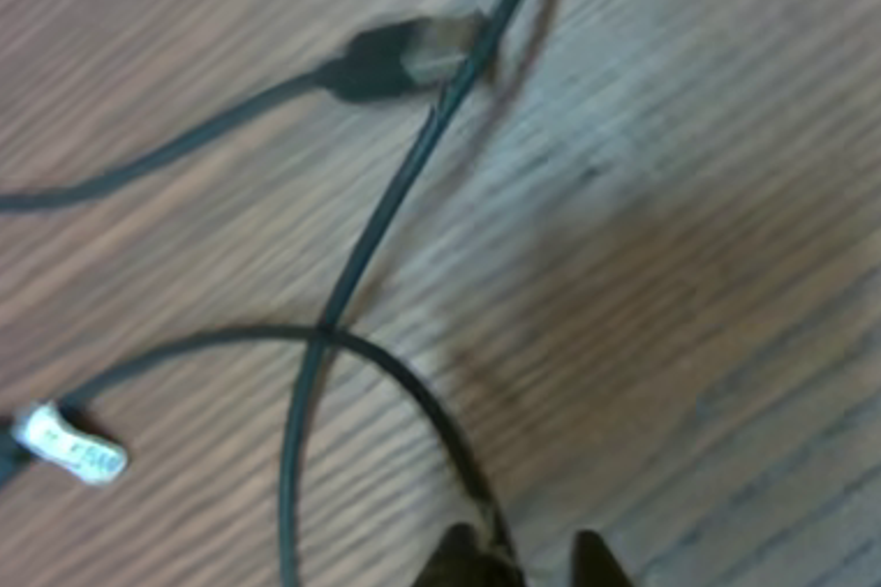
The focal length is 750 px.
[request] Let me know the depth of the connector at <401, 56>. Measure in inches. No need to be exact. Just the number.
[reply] 6
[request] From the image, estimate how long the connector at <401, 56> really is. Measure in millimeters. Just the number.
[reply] 32
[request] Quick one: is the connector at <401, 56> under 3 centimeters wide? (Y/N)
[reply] Y.
